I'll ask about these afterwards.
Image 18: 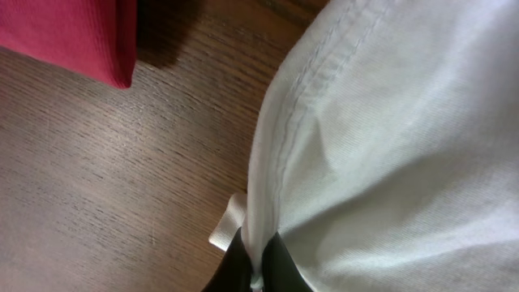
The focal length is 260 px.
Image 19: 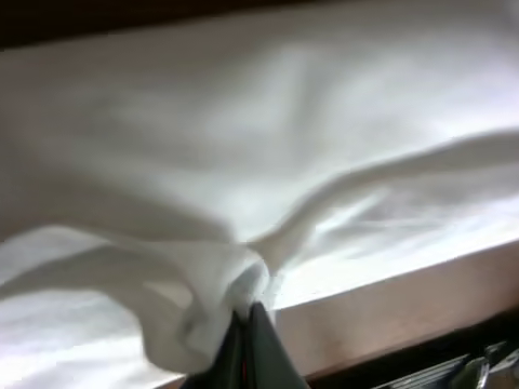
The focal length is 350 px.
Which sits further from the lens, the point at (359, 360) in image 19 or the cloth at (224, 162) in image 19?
the point at (359, 360) in image 19
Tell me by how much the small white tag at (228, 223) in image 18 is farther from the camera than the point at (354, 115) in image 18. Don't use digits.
three centimetres
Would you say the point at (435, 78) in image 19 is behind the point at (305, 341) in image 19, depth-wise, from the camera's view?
no
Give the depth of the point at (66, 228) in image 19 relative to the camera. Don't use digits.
eleven centimetres
